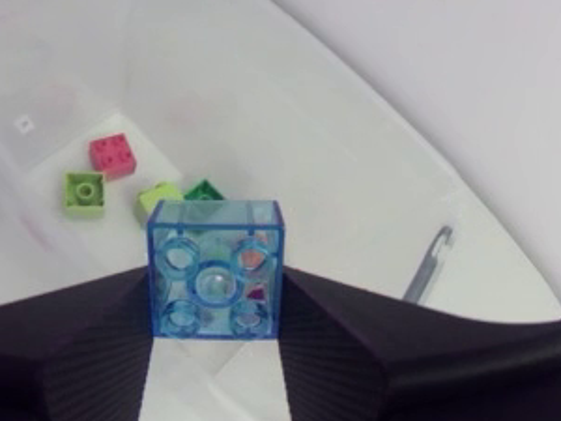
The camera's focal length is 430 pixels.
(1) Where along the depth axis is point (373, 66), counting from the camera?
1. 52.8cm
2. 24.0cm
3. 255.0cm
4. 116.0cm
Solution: 1. 52.8cm
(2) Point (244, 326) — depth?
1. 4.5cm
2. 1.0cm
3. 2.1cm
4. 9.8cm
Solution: 4. 9.8cm
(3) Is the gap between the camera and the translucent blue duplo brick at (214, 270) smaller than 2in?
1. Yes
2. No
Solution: 2. No
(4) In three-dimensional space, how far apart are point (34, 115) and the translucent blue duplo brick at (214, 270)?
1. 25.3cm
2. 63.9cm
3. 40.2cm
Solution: 1. 25.3cm
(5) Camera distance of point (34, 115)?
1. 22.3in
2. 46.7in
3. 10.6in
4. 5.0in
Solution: 3. 10.6in
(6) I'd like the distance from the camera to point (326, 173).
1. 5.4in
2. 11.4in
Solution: 2. 11.4in
